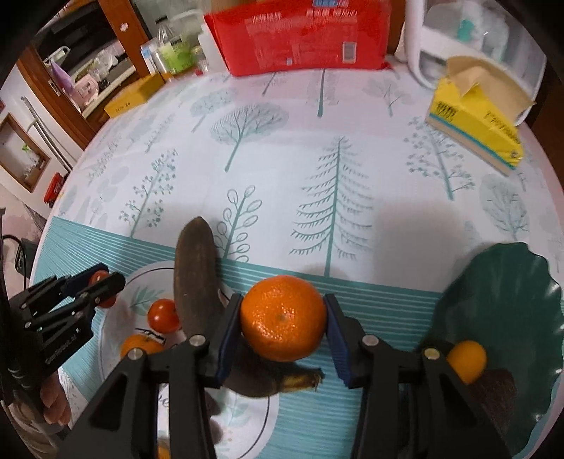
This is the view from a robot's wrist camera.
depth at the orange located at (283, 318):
9.6 centimetres
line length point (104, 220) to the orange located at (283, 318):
28.4 centimetres
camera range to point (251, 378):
10.8 centimetres
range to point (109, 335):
15.7 centimetres
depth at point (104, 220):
22.1 centimetres
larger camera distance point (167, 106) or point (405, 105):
point (167, 106)
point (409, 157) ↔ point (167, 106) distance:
42.3 centimetres
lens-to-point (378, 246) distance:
15.2 centimetres
